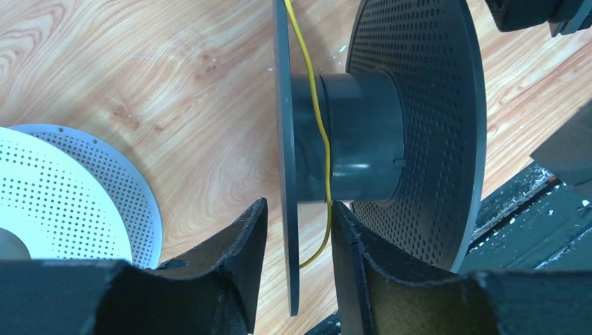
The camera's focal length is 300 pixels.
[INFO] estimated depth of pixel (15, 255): 0.230 m
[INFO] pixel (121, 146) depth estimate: 0.276 m
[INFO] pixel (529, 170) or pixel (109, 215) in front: pixel (109, 215)
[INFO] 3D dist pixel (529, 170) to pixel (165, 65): 0.377 m
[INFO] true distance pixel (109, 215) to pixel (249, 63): 0.170 m
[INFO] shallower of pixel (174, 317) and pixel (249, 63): pixel (174, 317)
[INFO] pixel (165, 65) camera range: 0.269 m
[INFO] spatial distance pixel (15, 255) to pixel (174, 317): 0.276 m
